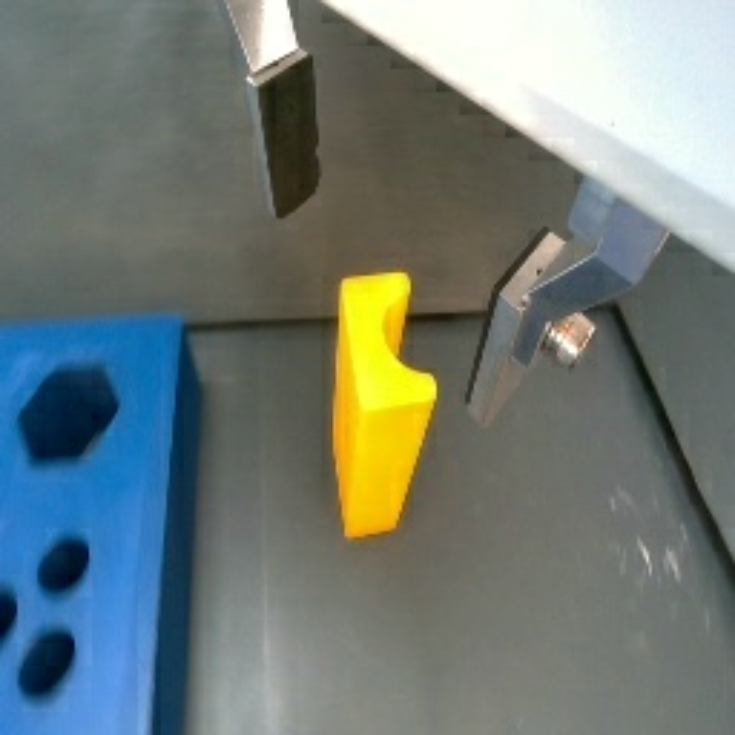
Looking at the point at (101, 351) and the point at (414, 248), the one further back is the point at (414, 248).
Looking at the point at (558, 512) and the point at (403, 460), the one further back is the point at (558, 512).
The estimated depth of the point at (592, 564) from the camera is 24 centimeters.
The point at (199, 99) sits 26 centimeters from the camera.
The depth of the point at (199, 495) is 24 centimeters.
